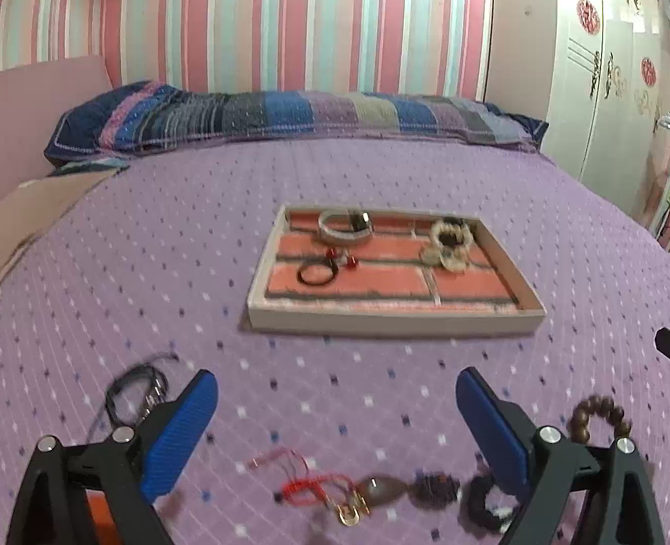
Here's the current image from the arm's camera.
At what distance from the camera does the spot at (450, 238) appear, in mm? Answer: 435
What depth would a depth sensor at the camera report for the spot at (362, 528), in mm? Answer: 159
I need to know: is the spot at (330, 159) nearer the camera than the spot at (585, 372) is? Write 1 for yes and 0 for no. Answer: 0
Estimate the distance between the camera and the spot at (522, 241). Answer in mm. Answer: 504
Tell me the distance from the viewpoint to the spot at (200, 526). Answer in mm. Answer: 147
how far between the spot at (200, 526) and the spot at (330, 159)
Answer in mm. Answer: 829
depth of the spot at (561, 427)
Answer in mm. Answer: 210
